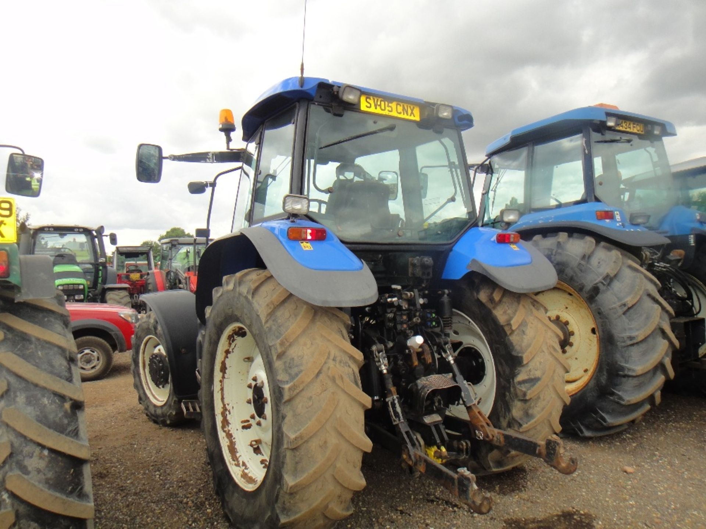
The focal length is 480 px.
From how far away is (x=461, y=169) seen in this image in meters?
3.25

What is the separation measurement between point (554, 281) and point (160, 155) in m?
2.69

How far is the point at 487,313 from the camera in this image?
2.66 metres

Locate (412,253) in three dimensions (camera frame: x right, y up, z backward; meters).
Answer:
(0.35, 0.06, -2.84)

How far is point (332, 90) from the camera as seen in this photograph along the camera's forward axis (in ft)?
8.79

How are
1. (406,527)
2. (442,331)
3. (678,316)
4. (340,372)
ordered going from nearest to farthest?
(340,372) < (406,527) < (442,331) < (678,316)

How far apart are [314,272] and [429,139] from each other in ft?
4.95

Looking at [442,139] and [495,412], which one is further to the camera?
[442,139]

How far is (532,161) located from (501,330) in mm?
2834

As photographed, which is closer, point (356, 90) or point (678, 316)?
point (356, 90)

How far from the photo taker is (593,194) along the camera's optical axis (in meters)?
4.27

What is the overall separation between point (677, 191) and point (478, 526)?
4.42 m

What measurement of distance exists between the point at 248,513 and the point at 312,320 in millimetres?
937

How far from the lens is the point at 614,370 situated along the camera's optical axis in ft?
11.5

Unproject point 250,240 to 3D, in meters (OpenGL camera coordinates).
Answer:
(-0.50, 0.12, -2.40)

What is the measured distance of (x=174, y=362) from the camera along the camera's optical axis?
3613 mm

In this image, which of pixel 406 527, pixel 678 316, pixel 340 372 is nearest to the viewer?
pixel 340 372

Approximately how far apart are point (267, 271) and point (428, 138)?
1480 millimetres

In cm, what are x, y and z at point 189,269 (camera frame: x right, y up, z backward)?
(-433, -14, -1286)

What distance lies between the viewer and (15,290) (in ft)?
5.58

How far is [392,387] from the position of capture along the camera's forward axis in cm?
241

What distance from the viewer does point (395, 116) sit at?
2.91 meters

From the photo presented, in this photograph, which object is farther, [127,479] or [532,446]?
[127,479]
